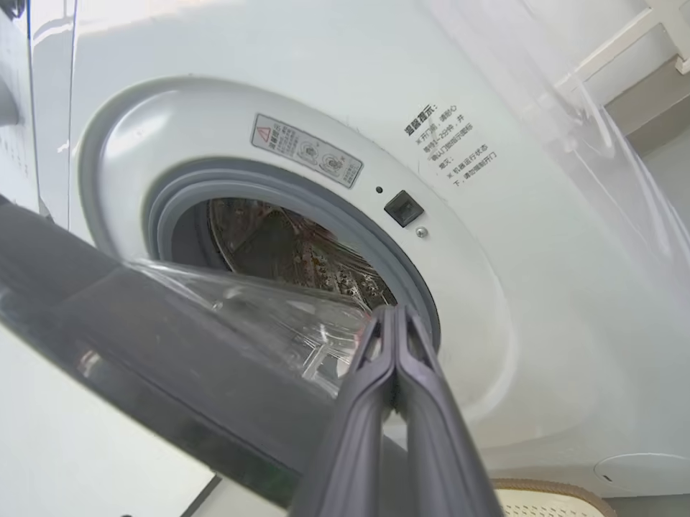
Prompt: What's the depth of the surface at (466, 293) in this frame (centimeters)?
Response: Roughly 28.0 centimeters

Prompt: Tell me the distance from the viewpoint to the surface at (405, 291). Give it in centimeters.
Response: Roughly 28.8 centimeters

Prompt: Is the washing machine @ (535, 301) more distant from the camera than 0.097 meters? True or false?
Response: True

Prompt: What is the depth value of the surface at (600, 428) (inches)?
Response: Roughly 11.8 inches

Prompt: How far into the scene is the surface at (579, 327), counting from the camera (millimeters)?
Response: Roughly 237 millimeters

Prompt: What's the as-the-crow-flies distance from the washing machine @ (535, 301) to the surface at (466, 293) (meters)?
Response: Roughly 0.055 meters

